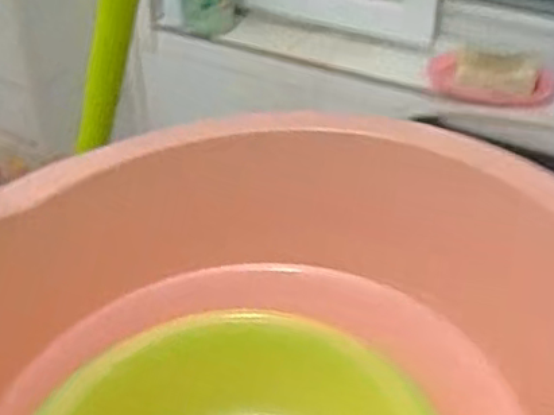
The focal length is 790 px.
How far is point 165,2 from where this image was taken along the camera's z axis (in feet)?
3.978

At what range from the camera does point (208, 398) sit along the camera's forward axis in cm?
50.9

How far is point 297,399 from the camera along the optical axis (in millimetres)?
511

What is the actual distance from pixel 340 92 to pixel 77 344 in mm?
706

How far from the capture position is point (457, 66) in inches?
41.01

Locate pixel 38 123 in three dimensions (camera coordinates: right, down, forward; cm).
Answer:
(-36.0, -12.7, 118.2)

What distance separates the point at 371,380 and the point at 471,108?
549 millimetres

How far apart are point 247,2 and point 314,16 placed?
11.3 centimetres

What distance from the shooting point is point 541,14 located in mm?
1071

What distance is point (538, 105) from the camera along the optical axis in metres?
0.993

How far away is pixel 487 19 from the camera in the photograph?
1.090 m

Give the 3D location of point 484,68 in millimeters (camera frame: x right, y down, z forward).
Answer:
(271, -182, 1030)

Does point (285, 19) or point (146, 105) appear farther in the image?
point (146, 105)

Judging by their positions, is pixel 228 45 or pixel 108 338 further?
pixel 228 45

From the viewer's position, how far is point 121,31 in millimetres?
645

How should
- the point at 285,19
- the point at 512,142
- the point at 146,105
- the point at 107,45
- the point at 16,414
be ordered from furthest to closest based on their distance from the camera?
the point at 146,105
the point at 285,19
the point at 512,142
the point at 107,45
the point at 16,414

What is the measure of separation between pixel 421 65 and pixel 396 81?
39mm

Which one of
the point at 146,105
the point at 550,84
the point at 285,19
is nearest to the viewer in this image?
the point at 550,84

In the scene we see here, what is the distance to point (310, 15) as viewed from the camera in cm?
115.3

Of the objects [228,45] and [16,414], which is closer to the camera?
[16,414]

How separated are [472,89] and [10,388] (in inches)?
28.52

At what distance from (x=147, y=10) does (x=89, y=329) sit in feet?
2.697

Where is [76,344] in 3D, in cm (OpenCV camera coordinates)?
(-12.9, 8.7, 50.6)
